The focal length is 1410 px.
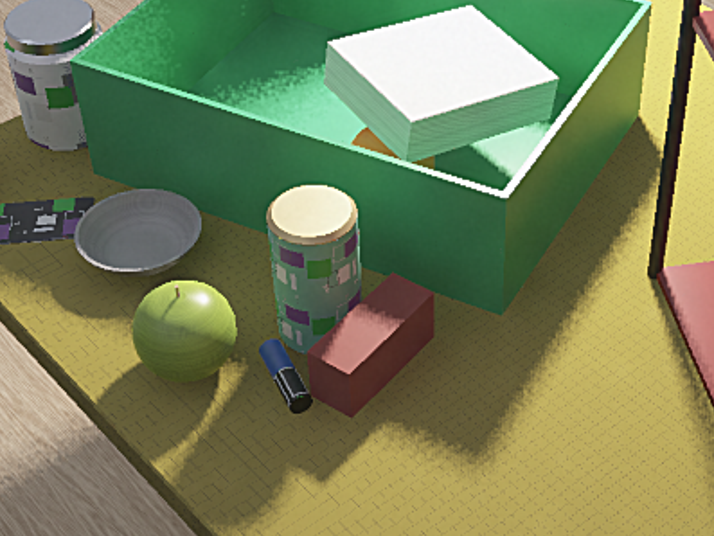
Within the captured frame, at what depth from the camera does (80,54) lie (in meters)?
1.186

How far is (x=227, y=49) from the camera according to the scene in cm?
138.5

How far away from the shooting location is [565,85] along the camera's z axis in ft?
4.300

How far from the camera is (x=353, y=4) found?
1.382 meters

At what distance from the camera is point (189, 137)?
116.3 centimetres

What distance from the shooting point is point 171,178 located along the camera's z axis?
120.9 centimetres

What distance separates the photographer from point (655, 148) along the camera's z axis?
4.121 feet

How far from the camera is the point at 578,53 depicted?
1.281m

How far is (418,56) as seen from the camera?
46.08 inches
